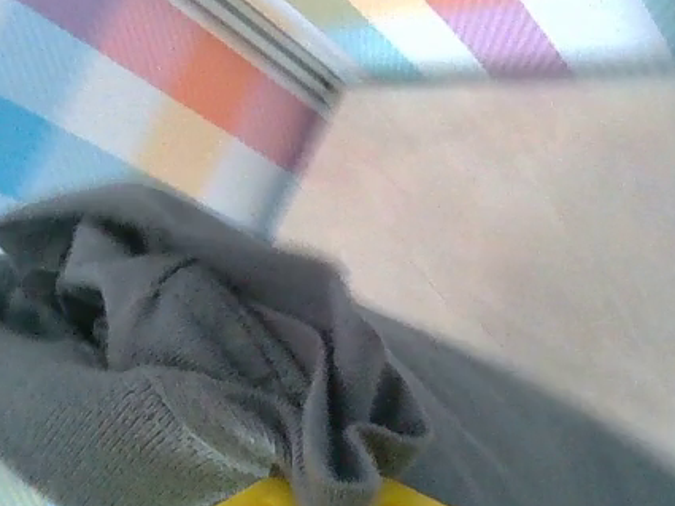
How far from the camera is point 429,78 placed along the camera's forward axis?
2.088ft

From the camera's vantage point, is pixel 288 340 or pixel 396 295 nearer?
pixel 288 340

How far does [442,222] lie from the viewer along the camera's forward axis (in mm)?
545

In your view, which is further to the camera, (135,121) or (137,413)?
(135,121)

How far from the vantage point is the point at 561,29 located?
0.489 metres

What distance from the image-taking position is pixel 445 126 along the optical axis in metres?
0.591

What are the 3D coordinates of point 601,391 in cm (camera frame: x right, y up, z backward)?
(16.5, -8.7, -39.1)

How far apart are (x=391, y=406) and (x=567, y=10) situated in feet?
1.485

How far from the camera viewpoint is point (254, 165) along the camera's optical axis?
2.536ft

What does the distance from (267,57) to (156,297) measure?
0.690m

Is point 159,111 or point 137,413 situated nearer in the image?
point 137,413

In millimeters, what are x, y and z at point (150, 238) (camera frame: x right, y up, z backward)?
(-34, 2, -111)

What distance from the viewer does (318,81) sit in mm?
777

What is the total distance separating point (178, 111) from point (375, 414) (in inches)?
26.11

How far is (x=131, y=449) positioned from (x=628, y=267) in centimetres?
39.2

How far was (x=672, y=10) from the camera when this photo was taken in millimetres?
417

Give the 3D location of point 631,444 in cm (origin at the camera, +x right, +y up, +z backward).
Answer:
(17.3, -11.4, -36.6)

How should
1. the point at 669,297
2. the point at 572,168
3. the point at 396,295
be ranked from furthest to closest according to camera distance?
the point at 396,295
the point at 572,168
the point at 669,297

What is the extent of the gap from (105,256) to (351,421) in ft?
0.187

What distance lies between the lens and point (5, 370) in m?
0.101

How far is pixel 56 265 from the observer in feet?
0.401

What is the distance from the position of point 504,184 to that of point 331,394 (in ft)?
1.488

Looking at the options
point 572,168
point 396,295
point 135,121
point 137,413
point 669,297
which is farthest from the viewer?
point 135,121
